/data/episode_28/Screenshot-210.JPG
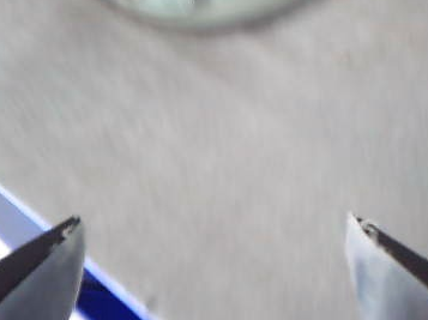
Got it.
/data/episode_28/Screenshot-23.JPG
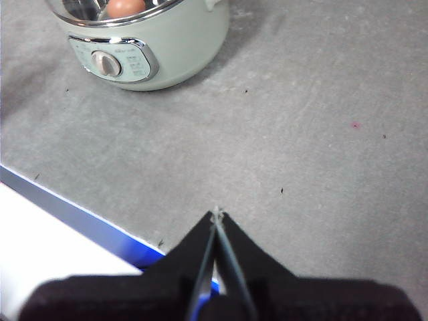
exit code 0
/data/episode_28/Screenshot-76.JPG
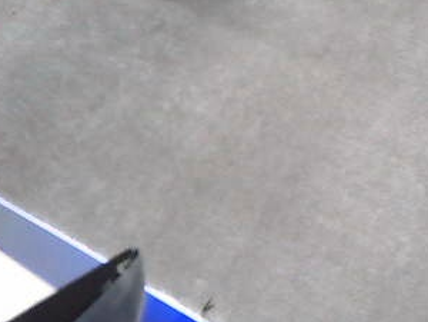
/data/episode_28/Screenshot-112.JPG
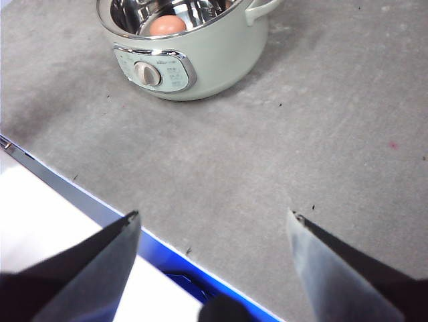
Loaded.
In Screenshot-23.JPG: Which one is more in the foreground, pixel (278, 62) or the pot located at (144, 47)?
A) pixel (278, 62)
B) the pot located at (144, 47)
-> B
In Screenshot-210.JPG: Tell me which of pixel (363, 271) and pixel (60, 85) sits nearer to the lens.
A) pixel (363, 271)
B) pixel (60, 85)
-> A
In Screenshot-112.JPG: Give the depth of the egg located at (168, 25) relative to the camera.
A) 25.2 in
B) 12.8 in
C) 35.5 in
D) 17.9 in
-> D
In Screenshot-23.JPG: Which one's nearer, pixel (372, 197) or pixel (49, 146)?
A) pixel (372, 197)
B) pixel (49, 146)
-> A
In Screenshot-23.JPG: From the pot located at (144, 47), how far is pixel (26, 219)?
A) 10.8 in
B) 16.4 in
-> A
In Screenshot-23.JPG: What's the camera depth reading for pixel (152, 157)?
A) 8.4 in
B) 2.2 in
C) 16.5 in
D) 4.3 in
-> C
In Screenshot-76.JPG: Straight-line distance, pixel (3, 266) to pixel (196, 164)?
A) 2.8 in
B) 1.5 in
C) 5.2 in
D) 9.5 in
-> C
